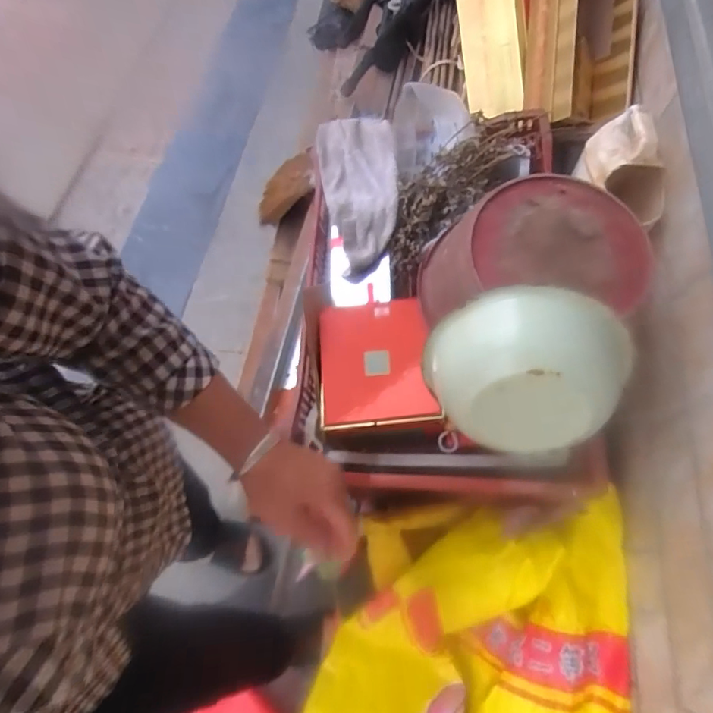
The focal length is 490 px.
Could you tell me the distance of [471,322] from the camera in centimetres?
50.3

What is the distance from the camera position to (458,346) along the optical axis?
519 millimetres

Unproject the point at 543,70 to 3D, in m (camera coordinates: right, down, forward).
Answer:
(0.315, -0.482, 0.752)

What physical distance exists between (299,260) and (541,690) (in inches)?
39.46

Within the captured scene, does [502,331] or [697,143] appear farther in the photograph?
[697,143]

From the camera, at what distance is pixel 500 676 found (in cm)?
70.4

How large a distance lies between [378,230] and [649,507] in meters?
0.535

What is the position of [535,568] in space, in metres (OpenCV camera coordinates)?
(0.229, 0.263, 0.642)

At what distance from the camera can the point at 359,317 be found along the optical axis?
67.0 cm

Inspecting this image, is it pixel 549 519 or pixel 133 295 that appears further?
pixel 549 519

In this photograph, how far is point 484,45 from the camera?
821mm

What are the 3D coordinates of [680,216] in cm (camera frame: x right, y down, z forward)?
(44.0, -19.1, 61.6)

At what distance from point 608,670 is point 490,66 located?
966 millimetres

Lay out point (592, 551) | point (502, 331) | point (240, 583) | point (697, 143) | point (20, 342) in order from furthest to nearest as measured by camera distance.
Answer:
point (240, 583) → point (592, 551) → point (697, 143) → point (502, 331) → point (20, 342)

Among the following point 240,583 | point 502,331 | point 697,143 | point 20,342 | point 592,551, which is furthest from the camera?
point 240,583

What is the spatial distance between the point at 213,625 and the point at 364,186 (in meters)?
0.681

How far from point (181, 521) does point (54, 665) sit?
12.22 inches

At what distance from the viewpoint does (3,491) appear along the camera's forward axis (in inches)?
10.11

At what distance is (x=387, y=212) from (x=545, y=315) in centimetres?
35.5

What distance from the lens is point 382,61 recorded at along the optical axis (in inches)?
49.66

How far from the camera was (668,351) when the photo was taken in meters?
0.609

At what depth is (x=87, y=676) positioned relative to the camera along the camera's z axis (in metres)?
0.324

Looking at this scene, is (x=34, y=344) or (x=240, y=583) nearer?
(x=34, y=344)
